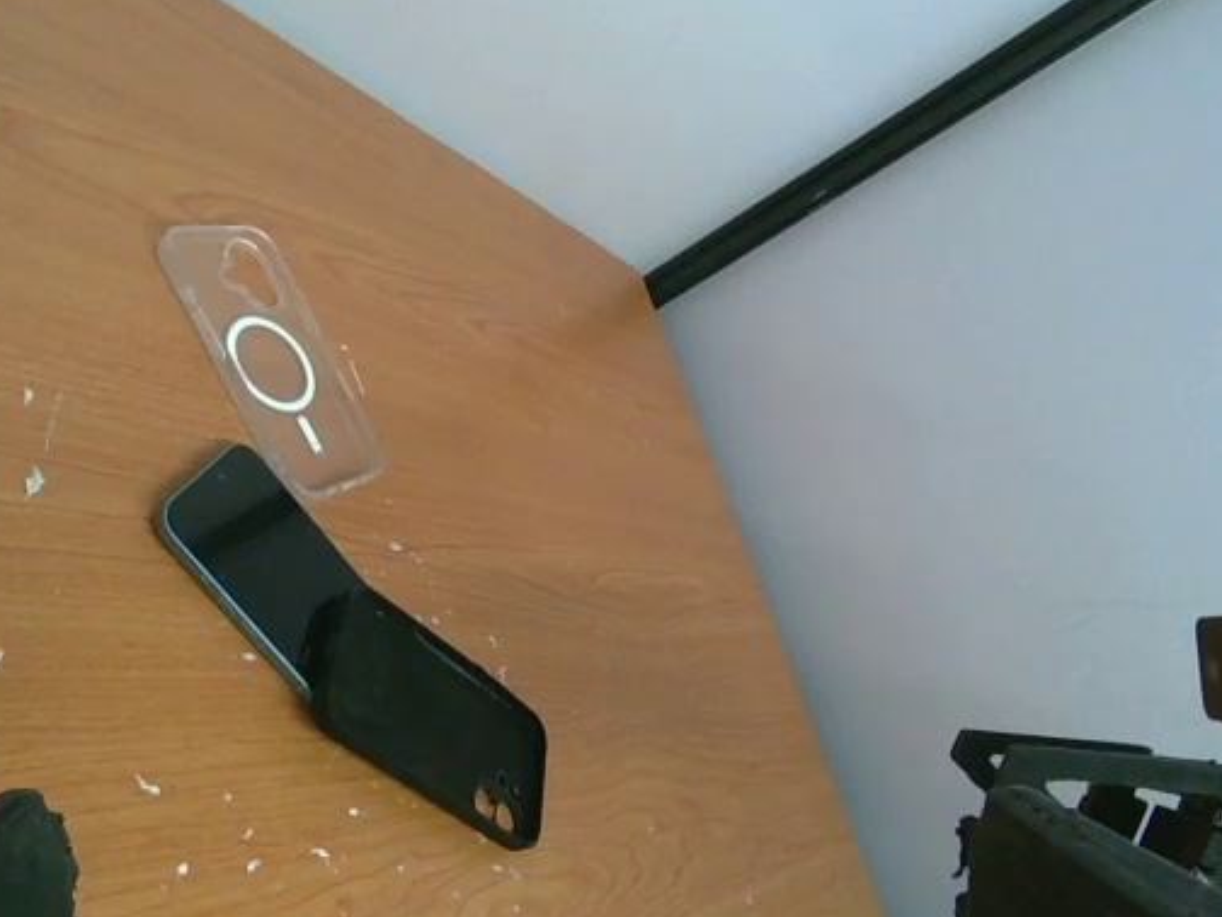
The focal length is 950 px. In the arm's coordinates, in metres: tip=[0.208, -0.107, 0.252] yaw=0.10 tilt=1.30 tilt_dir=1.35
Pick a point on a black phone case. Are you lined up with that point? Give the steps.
Black phone case: pixel (398, 697)
Where the gripper would land if it went straight down: below the image
Gap right in the image: about 0.187 m
Gap up in the image: about 0.183 m
Image right, in the arm's axes = (cos(yaw), sin(yaw)) = (cos(0.10), sin(0.10)) = (0.995, 0.100)
Image up, in the arm's axes = (-sin(yaw), cos(yaw)) = (-0.100, 0.995)
Move = gap right * image right + gap up * image up = 0.187 * (0.995, 0.100) + 0.183 * (-0.100, 0.995) = (0.168, 0.201) m
New position = tip + move = (0.208, -0.107) + (0.168, 0.201) = (0.376, 0.094) m
Distance to move = sqrt(0.168^2 + 0.201^2) = 0.262 m
Lined up (within 0.02 m)? 0.262 >= 0.02, so no
